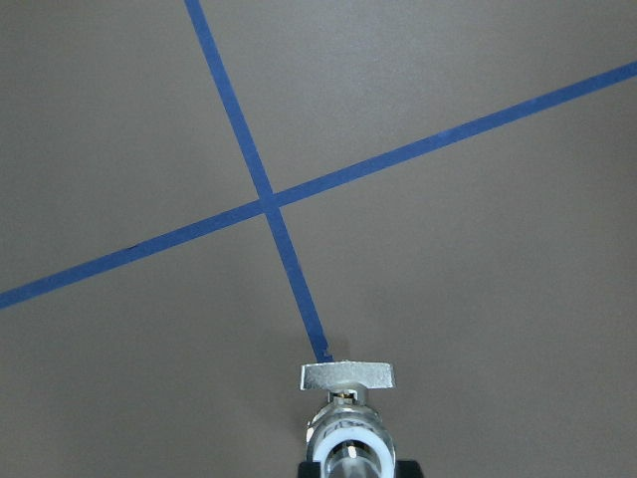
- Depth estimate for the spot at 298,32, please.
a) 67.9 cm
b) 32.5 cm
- b
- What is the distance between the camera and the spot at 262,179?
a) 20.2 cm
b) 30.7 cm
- b
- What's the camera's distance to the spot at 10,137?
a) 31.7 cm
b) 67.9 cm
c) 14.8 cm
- a
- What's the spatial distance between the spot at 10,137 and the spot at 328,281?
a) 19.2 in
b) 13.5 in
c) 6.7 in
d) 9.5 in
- d
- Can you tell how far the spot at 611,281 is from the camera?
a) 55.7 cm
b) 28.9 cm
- b
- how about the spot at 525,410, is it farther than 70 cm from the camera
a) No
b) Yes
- a
